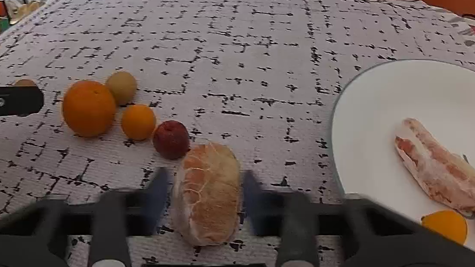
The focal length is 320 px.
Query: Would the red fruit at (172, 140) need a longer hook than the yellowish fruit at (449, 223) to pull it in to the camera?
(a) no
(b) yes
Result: (b) yes
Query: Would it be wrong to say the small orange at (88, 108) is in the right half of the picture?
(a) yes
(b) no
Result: (a) yes
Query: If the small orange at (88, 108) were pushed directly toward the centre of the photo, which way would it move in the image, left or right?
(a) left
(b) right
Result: (b) right
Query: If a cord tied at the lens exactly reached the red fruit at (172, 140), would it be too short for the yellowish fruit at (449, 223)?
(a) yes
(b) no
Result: (b) no
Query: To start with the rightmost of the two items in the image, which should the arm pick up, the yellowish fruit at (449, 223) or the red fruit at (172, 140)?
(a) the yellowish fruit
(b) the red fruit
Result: (a) the yellowish fruit
